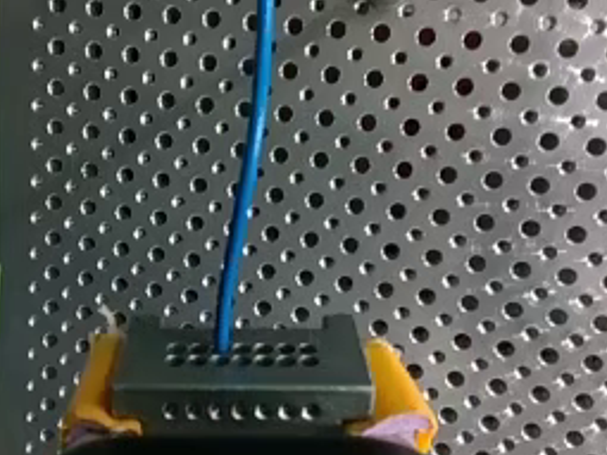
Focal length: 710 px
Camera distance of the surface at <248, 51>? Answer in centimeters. I'd say 34.8 centimeters.
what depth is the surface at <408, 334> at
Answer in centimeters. Approximately 36.6 centimeters.
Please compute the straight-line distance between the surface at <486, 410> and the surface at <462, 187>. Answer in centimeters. 11.4 centimeters or so.
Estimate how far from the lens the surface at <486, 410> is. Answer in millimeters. The camera is 369 millimeters from the surface at <486, 410>.
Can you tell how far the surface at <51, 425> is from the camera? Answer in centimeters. About 40.7 centimeters.
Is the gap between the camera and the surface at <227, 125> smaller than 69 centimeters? Yes
